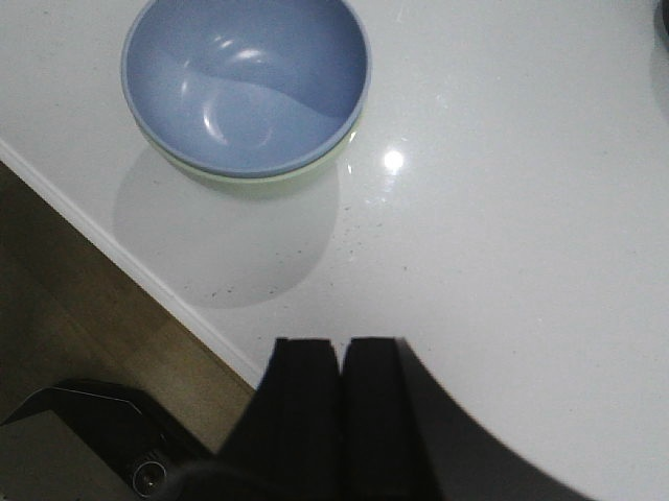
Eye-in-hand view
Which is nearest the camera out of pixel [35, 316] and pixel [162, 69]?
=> Pixel [162, 69]
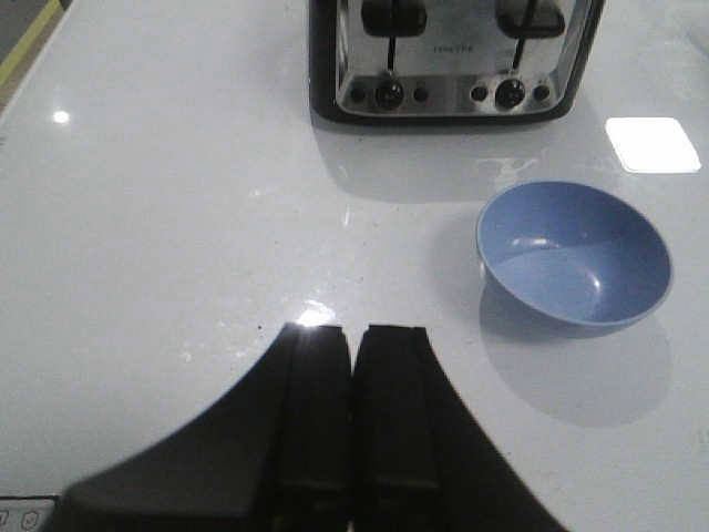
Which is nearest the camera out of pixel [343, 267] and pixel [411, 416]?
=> Pixel [411, 416]
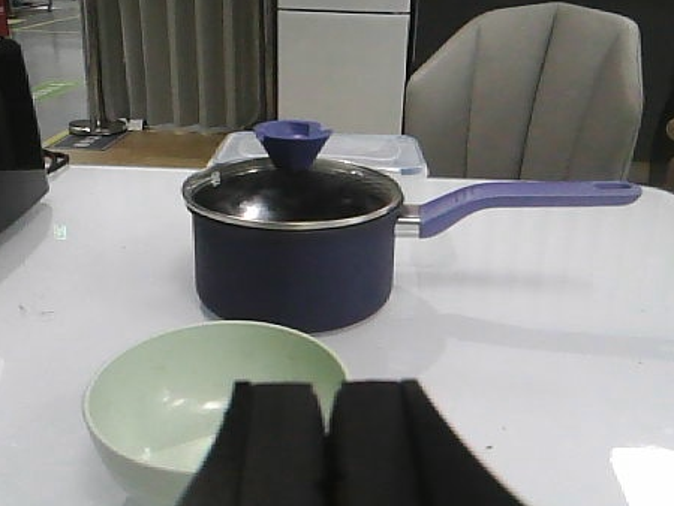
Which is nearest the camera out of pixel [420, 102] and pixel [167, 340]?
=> Pixel [167, 340]
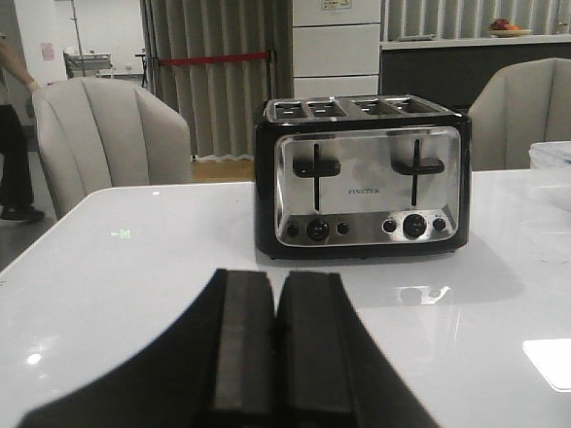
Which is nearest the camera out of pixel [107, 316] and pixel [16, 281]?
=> Pixel [107, 316]
